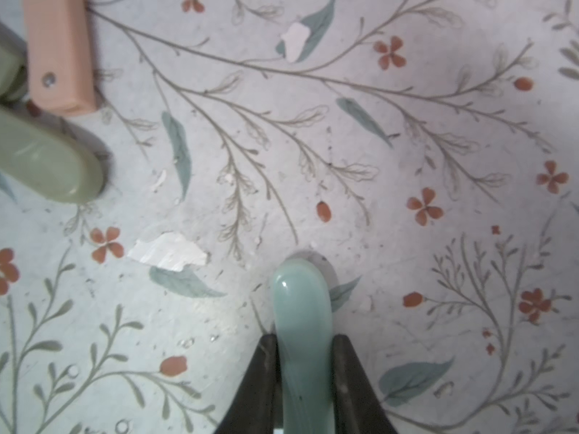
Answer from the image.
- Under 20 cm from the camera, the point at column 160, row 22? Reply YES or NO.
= YES
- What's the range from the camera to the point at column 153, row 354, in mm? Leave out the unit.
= 106
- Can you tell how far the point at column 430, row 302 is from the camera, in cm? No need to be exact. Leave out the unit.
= 10
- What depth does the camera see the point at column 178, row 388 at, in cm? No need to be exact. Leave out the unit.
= 10
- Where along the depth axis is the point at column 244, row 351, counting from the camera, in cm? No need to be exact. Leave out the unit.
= 10
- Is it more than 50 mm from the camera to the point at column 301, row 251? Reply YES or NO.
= YES
